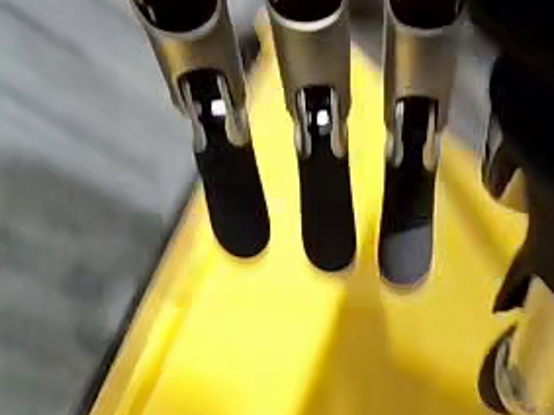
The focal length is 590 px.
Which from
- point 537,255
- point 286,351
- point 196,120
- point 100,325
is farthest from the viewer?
point 100,325

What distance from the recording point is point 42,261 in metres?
0.614

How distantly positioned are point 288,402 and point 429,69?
35.2 cm

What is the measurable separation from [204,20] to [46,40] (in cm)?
55.5

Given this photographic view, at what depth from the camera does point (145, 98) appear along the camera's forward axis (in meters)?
0.678

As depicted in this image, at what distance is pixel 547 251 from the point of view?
0.272 feet

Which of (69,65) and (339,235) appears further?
(69,65)

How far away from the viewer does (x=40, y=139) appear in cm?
63.2

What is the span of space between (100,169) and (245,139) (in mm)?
542

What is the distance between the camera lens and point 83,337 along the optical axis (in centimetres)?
61.8

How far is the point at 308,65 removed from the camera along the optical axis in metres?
0.132

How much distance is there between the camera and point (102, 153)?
656mm

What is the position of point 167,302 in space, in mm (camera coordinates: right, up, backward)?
(-73, -66, -418)

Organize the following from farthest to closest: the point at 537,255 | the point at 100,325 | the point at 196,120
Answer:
the point at 100,325 → the point at 196,120 → the point at 537,255

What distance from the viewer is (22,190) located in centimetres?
61.8

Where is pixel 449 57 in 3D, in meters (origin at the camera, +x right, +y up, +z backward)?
(0.040, 0.035, -0.136)

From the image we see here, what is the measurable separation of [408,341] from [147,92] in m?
0.383

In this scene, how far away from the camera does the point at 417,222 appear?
0.154 meters

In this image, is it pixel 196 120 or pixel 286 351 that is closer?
pixel 196 120

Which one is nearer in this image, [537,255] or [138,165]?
[537,255]

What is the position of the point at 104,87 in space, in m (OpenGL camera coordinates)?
(-0.164, 0.115, -0.654)

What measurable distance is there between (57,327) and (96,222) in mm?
111

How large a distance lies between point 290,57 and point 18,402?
55.3cm
